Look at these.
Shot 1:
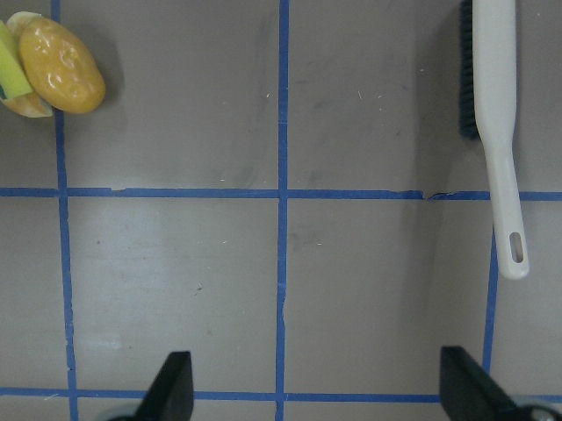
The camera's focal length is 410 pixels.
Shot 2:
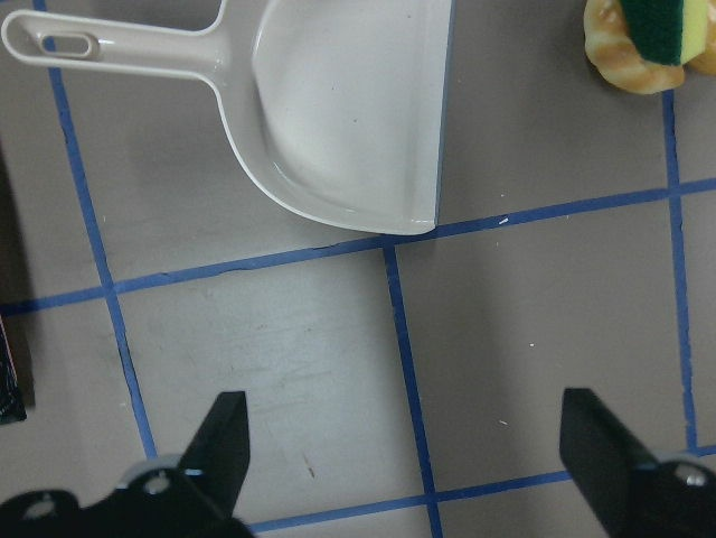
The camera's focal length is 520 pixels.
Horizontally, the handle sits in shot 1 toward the right.
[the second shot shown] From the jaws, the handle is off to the left as seen in the photo.
